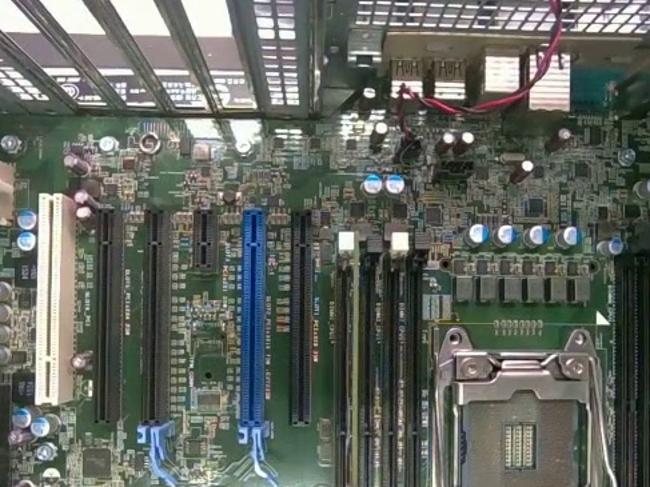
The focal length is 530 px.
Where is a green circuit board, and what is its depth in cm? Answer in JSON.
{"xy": [300, 164], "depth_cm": 23.1}
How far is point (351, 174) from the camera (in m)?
0.232
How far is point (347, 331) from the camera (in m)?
0.230
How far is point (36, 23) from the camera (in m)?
0.161
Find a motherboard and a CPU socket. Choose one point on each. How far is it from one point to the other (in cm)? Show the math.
Motherboard: at (254, 323), depth ≈ 22.5 cm
CPU socket: at (521, 470), depth ≈ 22.9 cm
Difference in the image plane ≈ 13.3 cm
Depth difference = 22.9 - 22.5 = 0.4 cm
Distance = √(difference in the image plane² + depth difference²) = √(13.3² + 0.4²) = 13.3 cm
